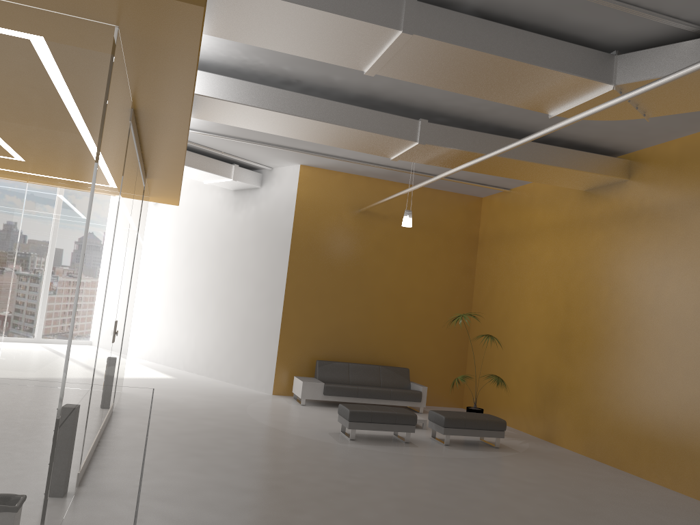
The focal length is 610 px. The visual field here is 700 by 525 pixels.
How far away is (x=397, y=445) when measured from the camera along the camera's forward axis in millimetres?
8234

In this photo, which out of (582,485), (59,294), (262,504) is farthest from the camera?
(582,485)

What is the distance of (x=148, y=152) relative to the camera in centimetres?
702

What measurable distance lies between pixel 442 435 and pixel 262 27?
258 inches

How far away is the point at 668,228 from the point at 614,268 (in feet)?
3.55

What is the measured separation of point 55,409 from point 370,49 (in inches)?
155

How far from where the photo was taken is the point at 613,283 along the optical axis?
29.2 ft

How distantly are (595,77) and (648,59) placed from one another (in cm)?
47

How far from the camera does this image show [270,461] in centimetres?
662

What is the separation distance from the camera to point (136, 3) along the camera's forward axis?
339 centimetres

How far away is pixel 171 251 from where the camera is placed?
1482 cm

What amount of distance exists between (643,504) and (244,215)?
9136 mm

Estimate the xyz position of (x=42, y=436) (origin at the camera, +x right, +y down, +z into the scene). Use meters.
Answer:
(-1.76, 1.00, 3.48)

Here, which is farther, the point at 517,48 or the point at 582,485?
the point at 582,485

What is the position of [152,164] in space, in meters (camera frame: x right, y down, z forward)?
(-2.49, -1.24, 7.64)

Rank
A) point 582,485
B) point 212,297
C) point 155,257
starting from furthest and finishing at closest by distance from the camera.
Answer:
1. point 155,257
2. point 212,297
3. point 582,485

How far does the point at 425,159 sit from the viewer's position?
8738 millimetres

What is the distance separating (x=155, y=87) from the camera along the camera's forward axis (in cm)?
476

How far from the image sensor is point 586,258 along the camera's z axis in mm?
9543

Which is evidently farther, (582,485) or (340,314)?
(340,314)

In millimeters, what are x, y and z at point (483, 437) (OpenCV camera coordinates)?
(2046, 2684, 9280)

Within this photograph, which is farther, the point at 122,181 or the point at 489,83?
the point at 489,83

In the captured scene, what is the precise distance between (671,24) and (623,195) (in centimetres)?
408
